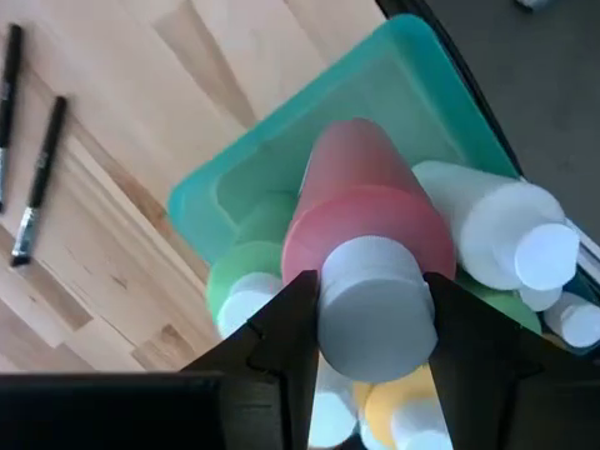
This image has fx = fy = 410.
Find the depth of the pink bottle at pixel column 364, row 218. ~4 inches.
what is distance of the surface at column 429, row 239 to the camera ~4 inches.
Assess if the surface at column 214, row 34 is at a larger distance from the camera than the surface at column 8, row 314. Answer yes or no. No.
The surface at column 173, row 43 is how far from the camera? ~11 inches.
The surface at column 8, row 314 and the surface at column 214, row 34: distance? ~11 inches.
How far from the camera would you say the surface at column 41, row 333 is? ~13 inches.
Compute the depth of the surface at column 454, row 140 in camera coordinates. ~12 inches.
